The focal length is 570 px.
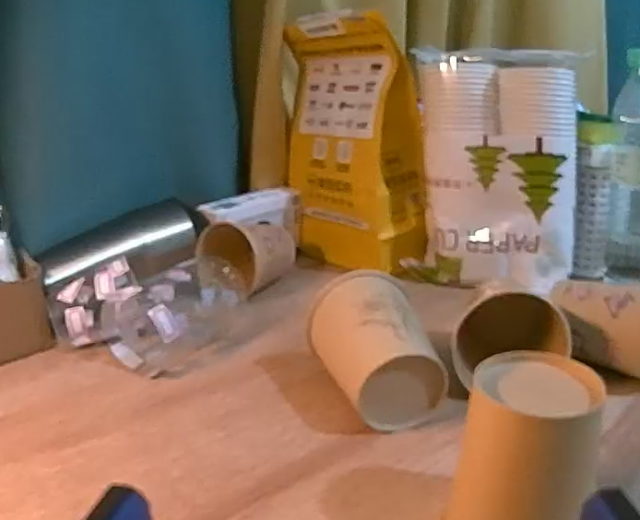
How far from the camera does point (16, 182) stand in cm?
45.8

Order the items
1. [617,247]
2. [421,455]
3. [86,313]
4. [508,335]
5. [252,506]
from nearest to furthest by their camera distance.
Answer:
[252,506], [421,455], [508,335], [86,313], [617,247]

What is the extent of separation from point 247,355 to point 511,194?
26.2 centimetres

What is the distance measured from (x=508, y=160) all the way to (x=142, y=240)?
1.069 feet

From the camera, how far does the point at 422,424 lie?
31.0 centimetres

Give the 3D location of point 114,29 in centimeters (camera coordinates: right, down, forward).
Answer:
(-18.8, -21.6, 46.7)

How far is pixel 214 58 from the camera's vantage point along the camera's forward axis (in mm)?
556

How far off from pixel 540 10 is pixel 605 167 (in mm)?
472

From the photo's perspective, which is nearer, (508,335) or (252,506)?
(252,506)

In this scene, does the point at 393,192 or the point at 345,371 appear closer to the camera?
the point at 345,371

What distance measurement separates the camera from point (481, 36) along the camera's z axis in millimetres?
755

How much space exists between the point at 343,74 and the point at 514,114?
18.0 centimetres

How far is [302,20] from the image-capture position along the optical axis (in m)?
0.534

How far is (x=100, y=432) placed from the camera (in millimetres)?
308

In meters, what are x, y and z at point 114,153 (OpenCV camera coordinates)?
(-0.193, -0.104, 0.506)

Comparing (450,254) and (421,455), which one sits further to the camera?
(450,254)

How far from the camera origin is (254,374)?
375 millimetres

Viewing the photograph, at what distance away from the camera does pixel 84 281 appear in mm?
421

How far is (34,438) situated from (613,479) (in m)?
0.331

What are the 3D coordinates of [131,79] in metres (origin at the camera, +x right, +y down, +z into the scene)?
(-0.177, -0.173, 0.496)

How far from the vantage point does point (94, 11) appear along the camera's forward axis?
448 mm

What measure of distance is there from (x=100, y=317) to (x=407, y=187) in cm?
30.9

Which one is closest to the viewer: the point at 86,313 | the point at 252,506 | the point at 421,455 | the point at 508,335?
the point at 252,506
